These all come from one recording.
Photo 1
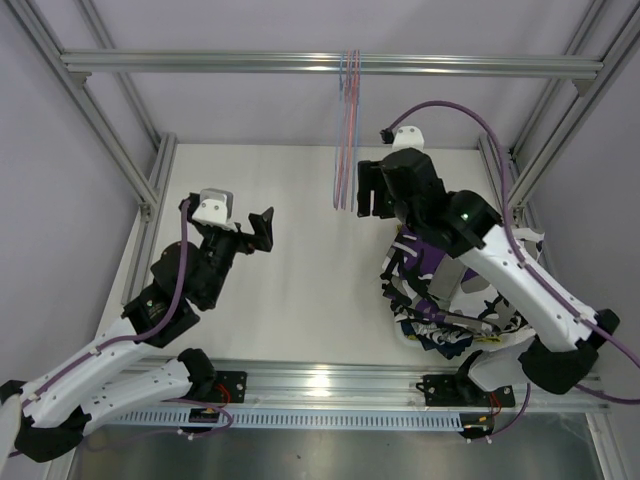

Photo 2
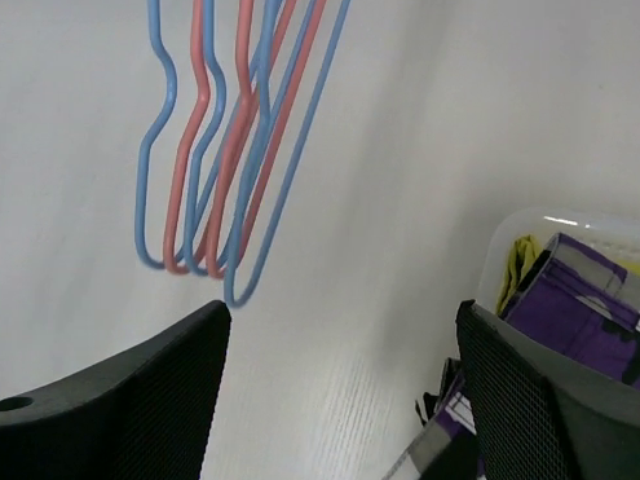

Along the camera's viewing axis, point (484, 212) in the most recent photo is 18.9 in out.
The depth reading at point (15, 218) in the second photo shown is 22.6 in.
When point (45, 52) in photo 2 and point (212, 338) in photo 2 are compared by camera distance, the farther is point (45, 52) in photo 2.
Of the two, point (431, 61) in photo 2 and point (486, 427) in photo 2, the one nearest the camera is point (486, 427) in photo 2.
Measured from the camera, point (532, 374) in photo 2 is 3.6 in away.
